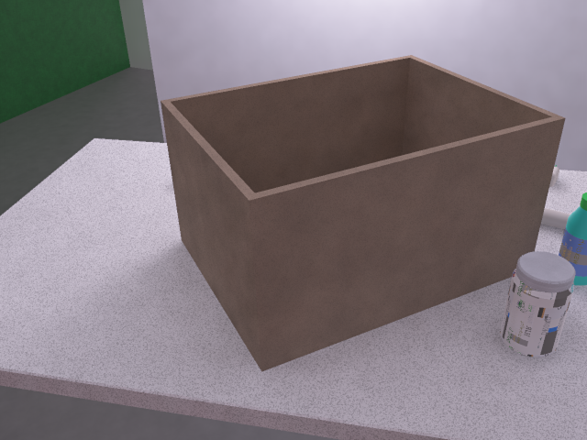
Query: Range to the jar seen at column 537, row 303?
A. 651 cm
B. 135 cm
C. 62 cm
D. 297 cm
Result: C
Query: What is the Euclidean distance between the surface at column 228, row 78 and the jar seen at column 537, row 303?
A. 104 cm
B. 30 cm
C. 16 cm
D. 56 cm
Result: A
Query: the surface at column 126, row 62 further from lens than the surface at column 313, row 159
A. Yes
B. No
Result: A
